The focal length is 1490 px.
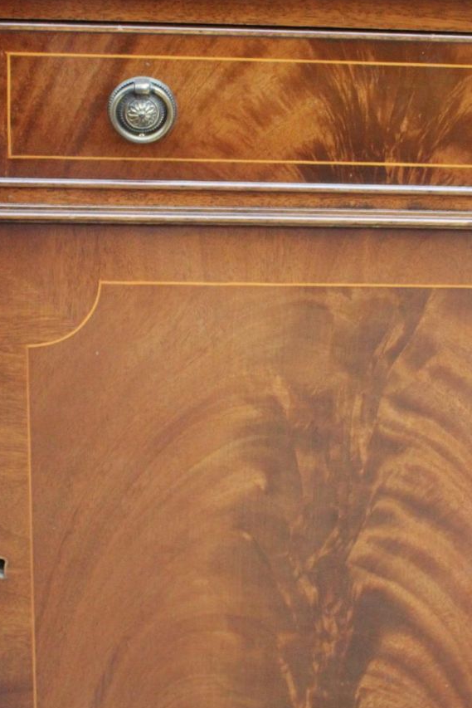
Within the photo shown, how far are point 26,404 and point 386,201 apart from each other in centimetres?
36

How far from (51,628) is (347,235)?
0.47 metres

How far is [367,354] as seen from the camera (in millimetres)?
1313

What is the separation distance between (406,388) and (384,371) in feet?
0.09

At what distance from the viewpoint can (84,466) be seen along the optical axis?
134cm

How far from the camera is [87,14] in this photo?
3.82ft

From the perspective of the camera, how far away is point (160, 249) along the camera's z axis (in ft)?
4.14

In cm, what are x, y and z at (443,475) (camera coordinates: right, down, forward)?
(19, 11, 136)

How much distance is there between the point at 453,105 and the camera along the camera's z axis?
3.98 ft

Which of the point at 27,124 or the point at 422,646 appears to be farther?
the point at 422,646

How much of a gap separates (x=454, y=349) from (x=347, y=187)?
187 mm

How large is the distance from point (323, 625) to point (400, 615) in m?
0.07

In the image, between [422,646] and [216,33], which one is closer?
[216,33]

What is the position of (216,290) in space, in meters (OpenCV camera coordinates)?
(-0.02, -0.05, 1.28)

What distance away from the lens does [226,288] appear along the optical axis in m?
1.28

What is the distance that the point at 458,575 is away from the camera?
1.41 m

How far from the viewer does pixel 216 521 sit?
1.38 m

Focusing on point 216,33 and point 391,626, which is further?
point 391,626

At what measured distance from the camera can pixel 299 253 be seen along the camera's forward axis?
1268mm

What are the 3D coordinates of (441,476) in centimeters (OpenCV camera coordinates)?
(19, 11, 137)

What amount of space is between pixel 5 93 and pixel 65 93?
5cm
